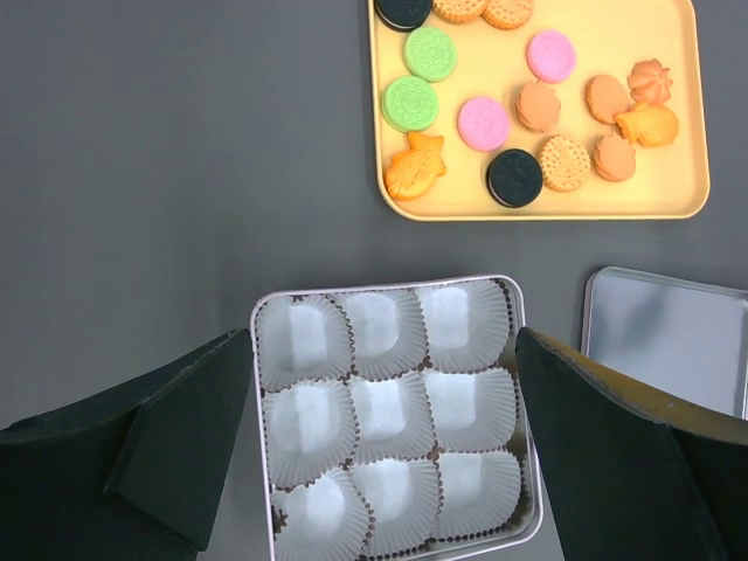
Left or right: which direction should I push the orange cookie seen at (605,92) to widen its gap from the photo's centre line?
right

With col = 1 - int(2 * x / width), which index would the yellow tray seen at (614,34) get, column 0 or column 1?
column 0

